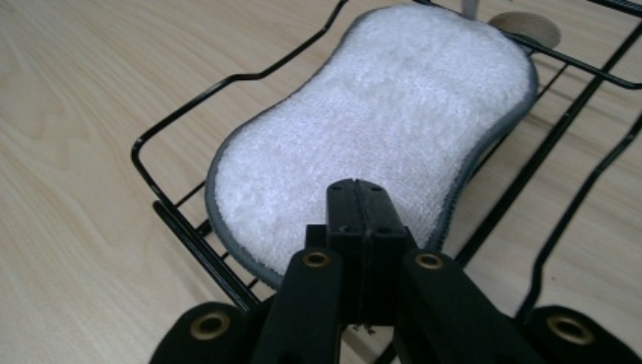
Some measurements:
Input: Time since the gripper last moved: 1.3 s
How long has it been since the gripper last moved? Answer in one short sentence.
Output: It has been 1.3 s since the gripper last moved.
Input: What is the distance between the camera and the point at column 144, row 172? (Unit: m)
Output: 0.197 m.
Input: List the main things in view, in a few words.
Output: white pad, black wire rack, black gripper, light wood surface
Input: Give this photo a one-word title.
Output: Pad
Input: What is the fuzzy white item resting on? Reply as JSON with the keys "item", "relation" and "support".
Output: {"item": "white pad with grey edging", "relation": "on", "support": "black wire rack"}
